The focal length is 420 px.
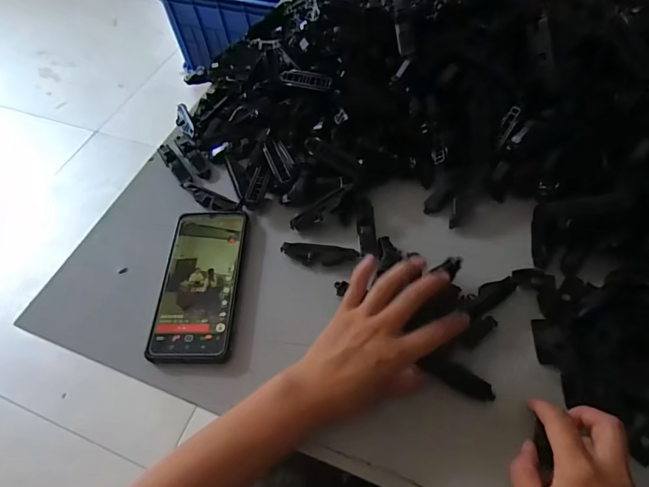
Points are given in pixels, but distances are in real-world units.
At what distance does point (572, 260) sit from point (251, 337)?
327mm

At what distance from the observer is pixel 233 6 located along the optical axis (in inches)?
51.95

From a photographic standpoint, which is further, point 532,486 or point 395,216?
point 395,216

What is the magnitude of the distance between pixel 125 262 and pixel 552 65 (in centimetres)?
50.4

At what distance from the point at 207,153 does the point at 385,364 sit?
1.166ft

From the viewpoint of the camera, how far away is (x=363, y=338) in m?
0.334

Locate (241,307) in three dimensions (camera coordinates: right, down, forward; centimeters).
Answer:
(-8.4, 6.5, 42.7)

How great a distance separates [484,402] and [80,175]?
1.350m

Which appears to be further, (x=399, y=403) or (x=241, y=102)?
(x=241, y=102)

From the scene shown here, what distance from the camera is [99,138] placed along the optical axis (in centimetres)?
135.0

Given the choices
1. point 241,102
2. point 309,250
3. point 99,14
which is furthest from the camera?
point 99,14

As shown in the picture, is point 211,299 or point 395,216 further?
point 395,216

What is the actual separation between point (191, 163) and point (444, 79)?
0.321 metres

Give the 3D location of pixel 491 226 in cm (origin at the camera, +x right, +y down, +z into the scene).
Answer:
(18.7, -1.9, 47.2)

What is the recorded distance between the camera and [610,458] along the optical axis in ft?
0.931

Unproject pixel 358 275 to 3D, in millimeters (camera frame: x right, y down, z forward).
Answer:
(30, 28, 367)

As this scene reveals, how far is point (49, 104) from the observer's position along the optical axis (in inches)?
63.52

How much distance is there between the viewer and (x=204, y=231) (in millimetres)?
464

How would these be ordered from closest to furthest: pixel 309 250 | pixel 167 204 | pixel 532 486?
pixel 532 486
pixel 309 250
pixel 167 204

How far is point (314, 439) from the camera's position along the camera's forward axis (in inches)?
13.41

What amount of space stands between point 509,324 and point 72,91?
187.4 cm

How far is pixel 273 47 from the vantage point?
0.601 m

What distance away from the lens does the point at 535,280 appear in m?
0.421
